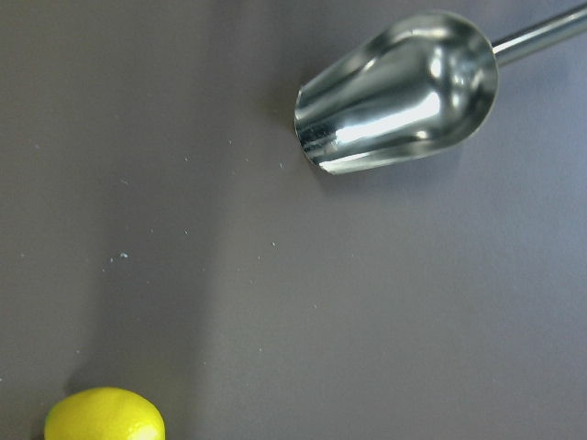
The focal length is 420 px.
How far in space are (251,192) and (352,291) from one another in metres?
0.116

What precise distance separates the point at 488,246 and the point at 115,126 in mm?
317

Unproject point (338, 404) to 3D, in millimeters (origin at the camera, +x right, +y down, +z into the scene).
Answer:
(37, 155, 353)

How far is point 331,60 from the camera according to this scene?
13.33 inches

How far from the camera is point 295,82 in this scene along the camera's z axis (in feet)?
1.109

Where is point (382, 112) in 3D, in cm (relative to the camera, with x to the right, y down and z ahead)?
(6.6, -8.0, 31.7)

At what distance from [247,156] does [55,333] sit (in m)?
0.209

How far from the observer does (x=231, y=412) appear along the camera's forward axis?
34.9cm

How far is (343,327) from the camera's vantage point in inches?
13.77

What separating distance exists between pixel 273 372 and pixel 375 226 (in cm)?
14.6

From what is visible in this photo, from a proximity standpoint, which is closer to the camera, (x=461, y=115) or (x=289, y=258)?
(x=461, y=115)

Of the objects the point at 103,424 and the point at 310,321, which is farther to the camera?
the point at 310,321

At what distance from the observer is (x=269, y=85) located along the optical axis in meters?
0.337

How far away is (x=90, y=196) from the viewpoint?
1.097 feet

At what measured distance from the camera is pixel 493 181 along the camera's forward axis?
1.146ft

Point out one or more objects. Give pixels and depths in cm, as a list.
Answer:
- scoop (398,91): 31.4 cm

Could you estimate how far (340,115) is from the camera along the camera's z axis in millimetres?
321

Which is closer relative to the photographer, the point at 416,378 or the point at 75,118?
the point at 75,118
